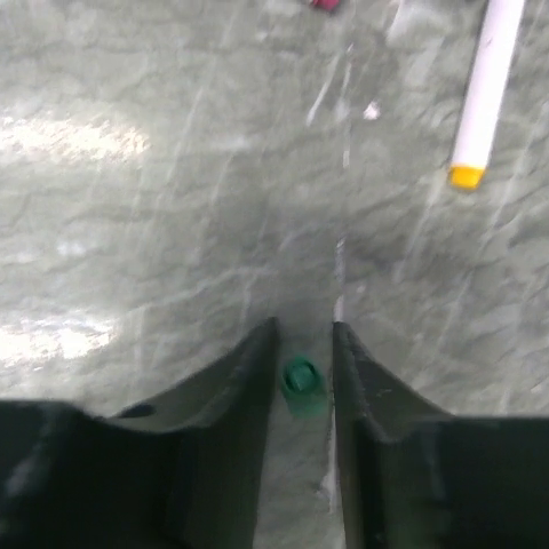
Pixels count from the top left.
The range from the camera to the green marker is 0.156 m.
